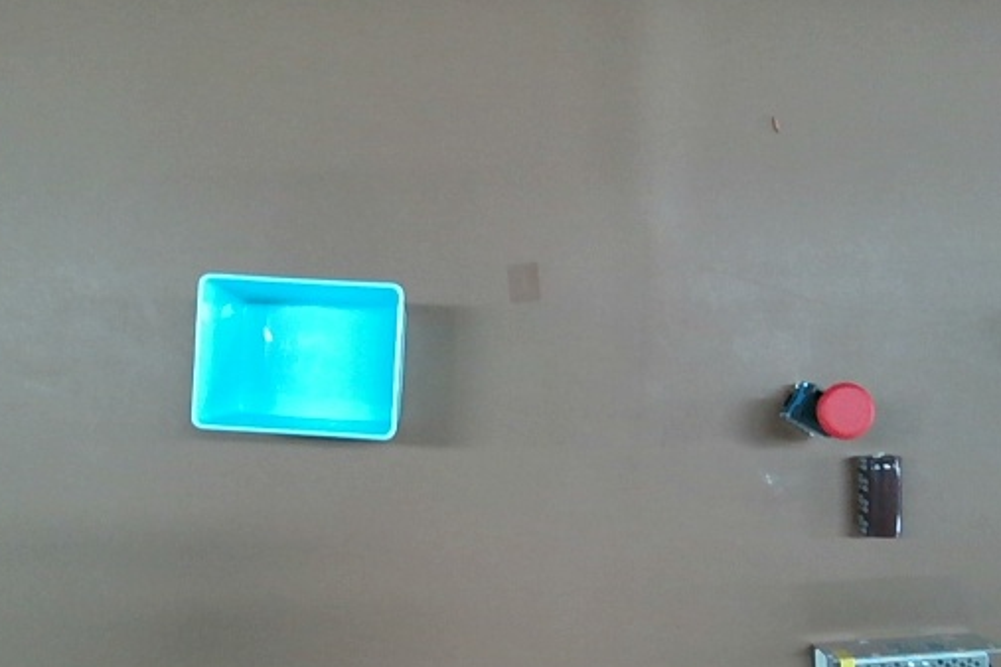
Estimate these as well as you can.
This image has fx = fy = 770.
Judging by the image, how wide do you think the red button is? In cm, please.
3.9 centimetres
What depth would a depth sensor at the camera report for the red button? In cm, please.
51.2 centimetres
